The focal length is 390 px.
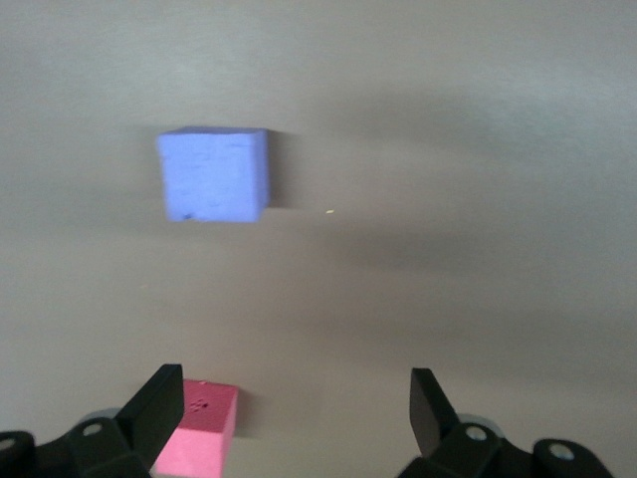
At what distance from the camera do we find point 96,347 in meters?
0.378

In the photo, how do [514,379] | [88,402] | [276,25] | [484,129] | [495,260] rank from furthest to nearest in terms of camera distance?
1. [88,402]
2. [514,379]
3. [495,260]
4. [484,129]
5. [276,25]

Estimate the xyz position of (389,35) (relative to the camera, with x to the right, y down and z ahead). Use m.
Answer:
(0.049, -0.149, 0.274)

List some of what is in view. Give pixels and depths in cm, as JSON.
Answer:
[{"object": "purple-blue cube", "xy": [213, 174], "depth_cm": 25.5}, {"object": "pinkish-red cube", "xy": [198, 439], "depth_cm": 34.1}]

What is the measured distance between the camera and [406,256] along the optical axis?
33.5 centimetres

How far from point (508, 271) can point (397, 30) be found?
0.713ft

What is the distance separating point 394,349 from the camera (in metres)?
0.369

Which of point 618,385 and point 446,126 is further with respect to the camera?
point 618,385

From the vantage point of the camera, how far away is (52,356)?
38.4cm

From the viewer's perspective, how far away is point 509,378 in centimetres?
37.8

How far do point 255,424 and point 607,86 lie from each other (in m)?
0.437

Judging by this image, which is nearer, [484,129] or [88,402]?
[484,129]

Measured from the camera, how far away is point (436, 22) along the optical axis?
0.271m

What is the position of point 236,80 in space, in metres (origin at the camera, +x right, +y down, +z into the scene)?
(-0.064, -0.122, 0.288)

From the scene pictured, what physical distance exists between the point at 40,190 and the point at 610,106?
459mm

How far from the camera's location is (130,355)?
0.381m

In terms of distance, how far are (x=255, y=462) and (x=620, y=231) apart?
0.428m

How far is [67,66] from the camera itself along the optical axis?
0.941 ft
